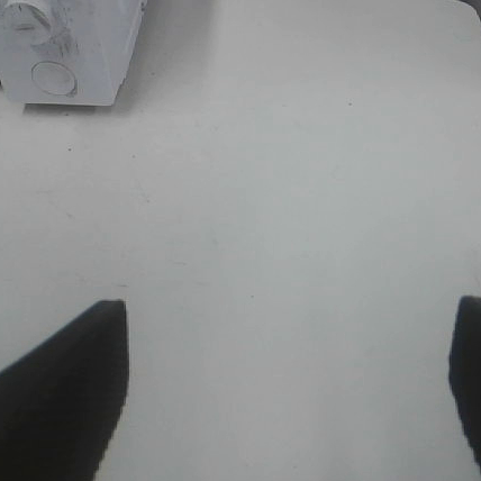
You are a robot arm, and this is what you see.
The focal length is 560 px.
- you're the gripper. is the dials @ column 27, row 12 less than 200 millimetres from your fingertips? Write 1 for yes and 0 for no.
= 0
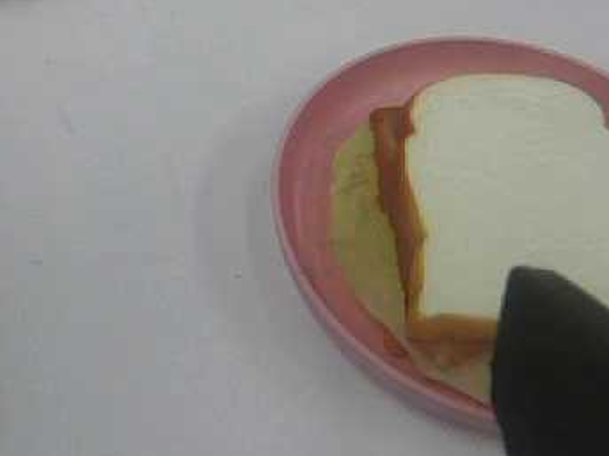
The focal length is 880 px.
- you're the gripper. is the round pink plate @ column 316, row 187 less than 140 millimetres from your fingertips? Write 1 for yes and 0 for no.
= 0
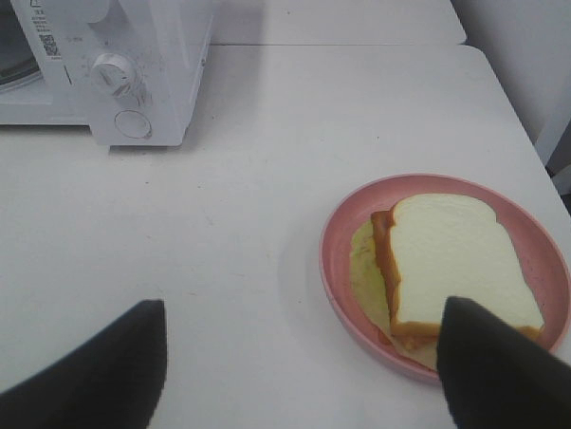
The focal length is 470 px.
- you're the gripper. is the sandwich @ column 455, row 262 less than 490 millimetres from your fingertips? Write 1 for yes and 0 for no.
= 1
